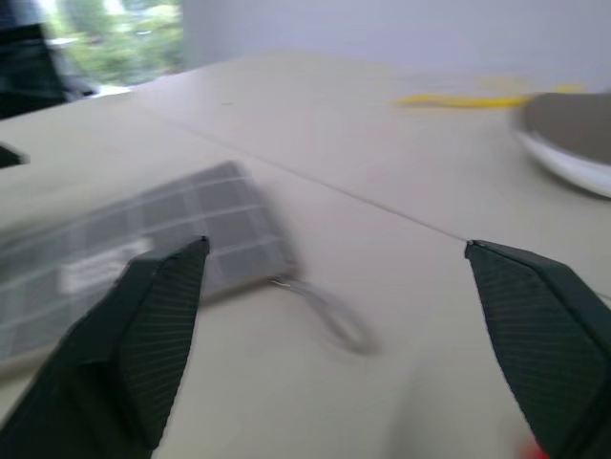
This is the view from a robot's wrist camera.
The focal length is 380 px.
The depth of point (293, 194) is 33 centimetres.
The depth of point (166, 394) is 7 centimetres.
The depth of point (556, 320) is 7 centimetres.
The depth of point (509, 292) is 8 centimetres.
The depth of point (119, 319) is 6 centimetres.
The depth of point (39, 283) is 23 centimetres.
